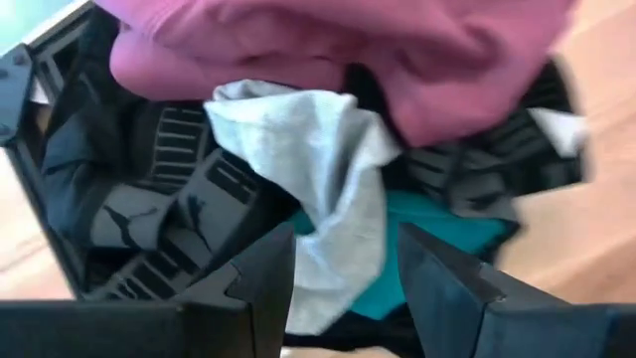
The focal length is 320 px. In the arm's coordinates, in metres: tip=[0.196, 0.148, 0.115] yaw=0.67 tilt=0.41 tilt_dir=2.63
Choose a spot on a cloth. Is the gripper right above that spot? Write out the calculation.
Cloth: pixel (453, 54)
Spot straight below the gripper: (355, 228)
Offset right in the picture ≈ 0.038 m
Offset up in the picture ≈ 0.068 m
Picture right, in the arm's axes = (cos(yaw), sin(yaw)) = (cos(0.67), sin(0.67)) = (0.784, 0.621)
Picture up, in the arm's axes = (-sin(yaw), cos(yaw)) = (-0.621, 0.784)
Move = offset right × picture right + offset up × picture up = 0.038 × (0.784, 0.621) + 0.068 × (-0.621, 0.784) = (-0.012, 0.077) m
Target = tip + move = (0.196, 0.148) + (-0.012, 0.077) = (0.184, 0.225) m
Length of the move = √((-0.012)² + 0.077²) = 0.078 m
Lined up (within 0.02 m)? 0.078 ≥ 0.02, so no
